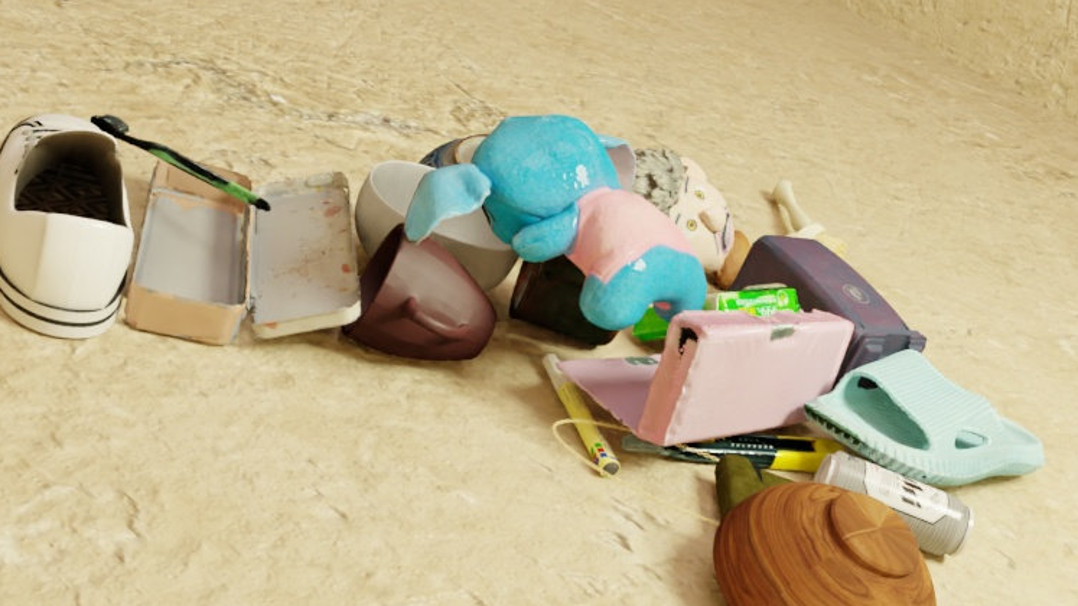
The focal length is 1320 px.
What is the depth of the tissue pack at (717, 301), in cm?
107.8
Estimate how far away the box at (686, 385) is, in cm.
97.0
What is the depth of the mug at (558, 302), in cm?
101.6
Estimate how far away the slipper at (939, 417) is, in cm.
103.6
